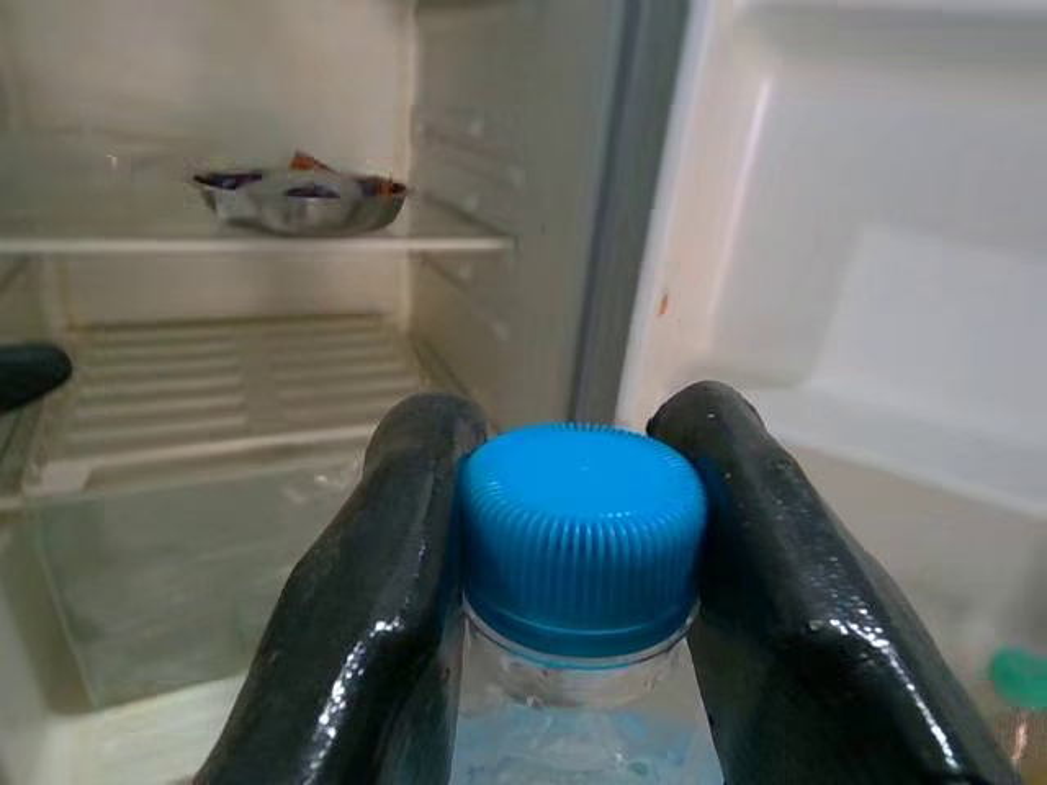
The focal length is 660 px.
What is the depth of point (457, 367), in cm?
63.9
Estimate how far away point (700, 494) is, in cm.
7.4
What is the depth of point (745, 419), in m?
0.084
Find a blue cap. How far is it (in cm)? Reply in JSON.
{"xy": [583, 514], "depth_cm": 6.8}
